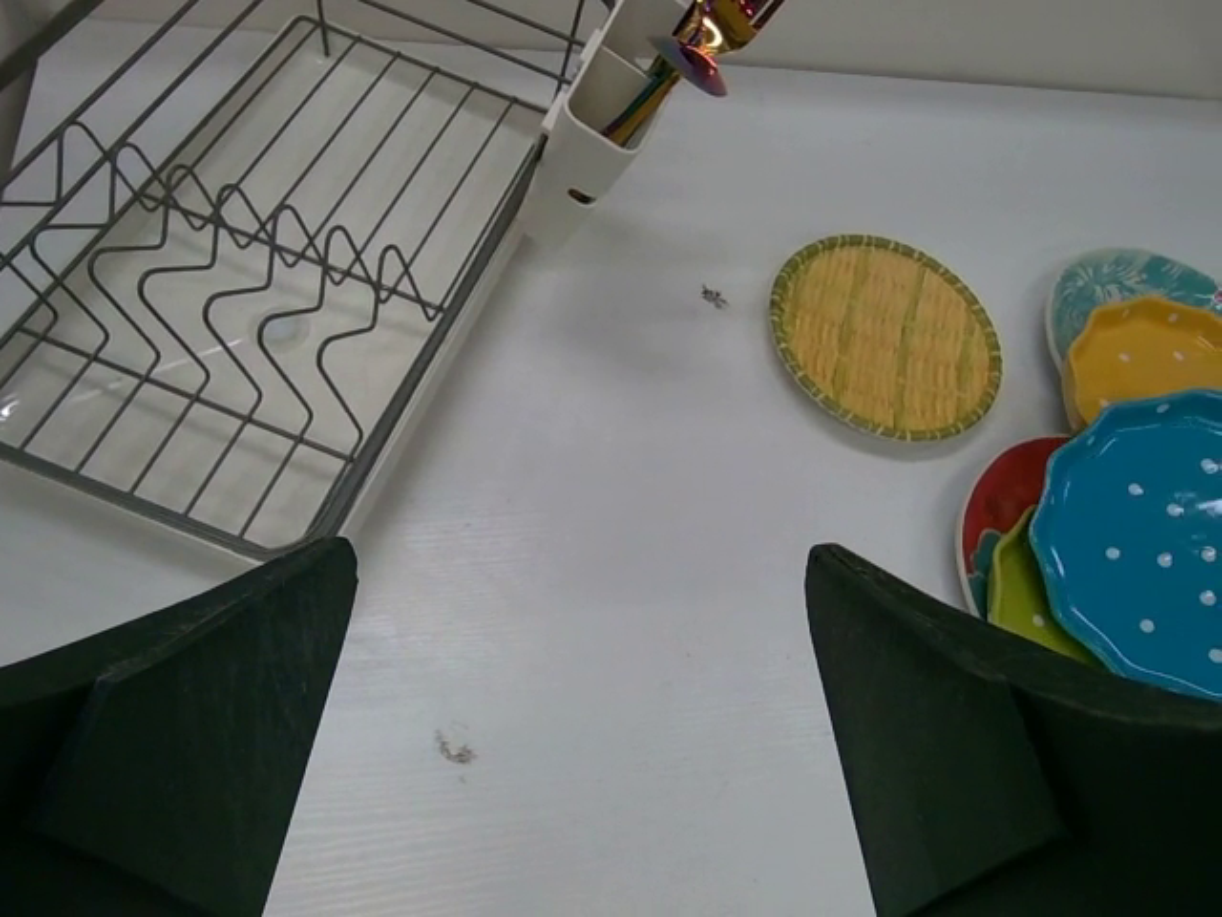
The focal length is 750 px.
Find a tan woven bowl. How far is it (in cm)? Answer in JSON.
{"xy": [881, 333], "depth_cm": 54.8}
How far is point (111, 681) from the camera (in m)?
0.078
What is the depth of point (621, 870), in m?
0.384
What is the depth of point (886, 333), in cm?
54.9
